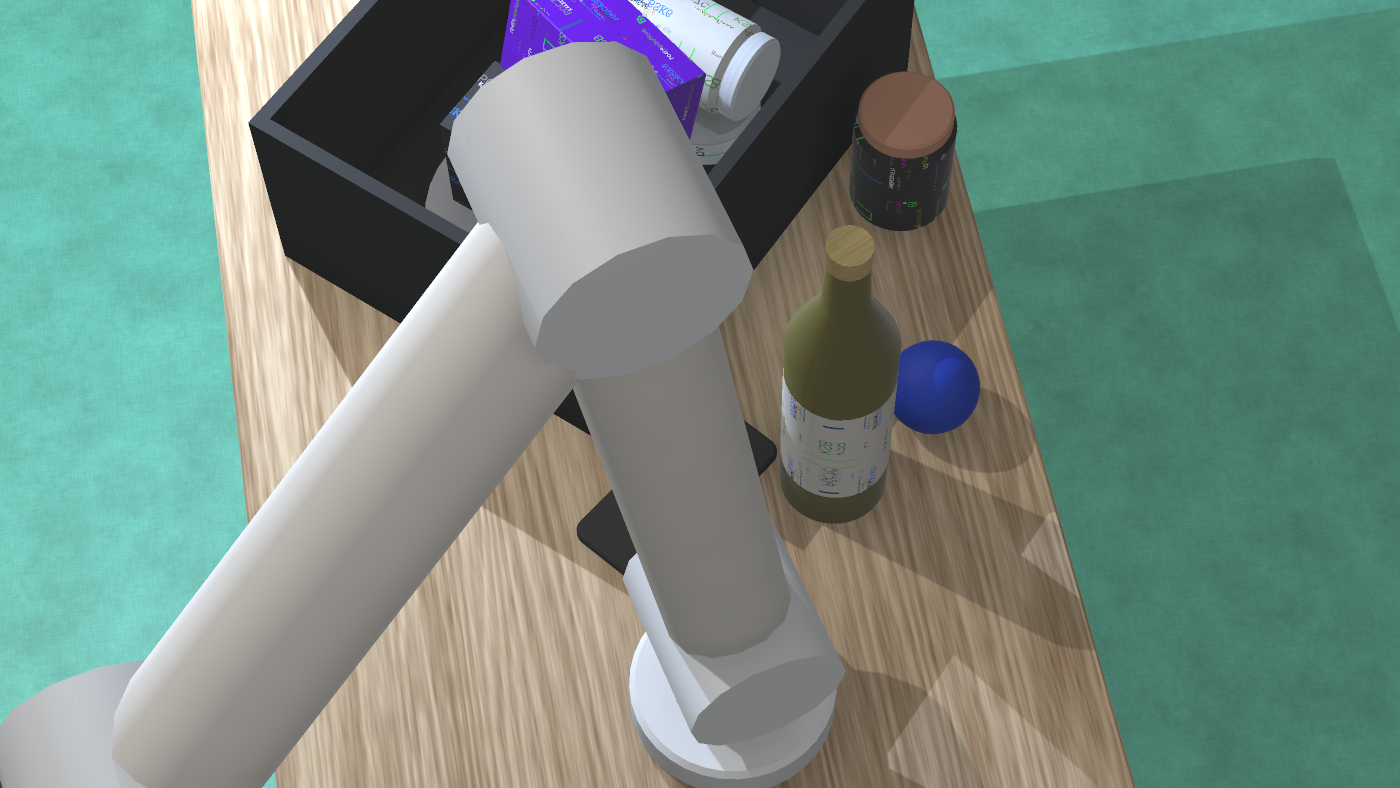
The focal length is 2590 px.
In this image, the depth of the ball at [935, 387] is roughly 1.80 m.
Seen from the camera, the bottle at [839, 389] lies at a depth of 1.66 m.
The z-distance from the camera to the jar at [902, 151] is 1.85 m.
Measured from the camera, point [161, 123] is 2.89 m away.
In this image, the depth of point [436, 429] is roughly 1.17 m.
